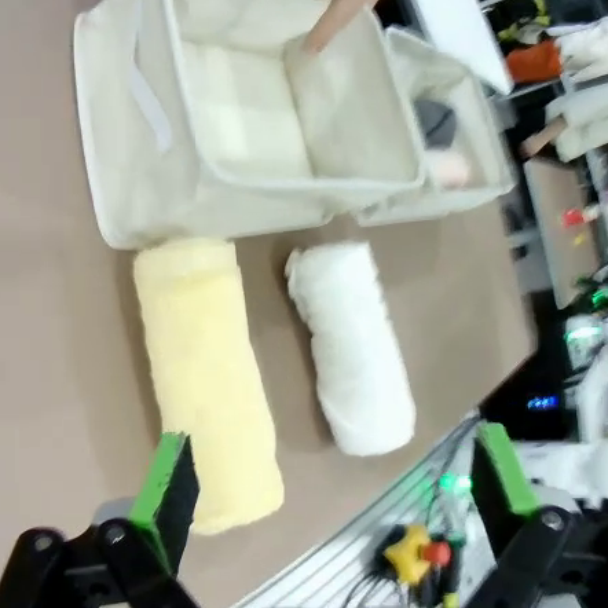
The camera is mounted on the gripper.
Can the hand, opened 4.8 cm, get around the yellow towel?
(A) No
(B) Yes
(A) No
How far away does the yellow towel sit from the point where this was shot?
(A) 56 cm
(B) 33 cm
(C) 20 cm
(B) 33 cm
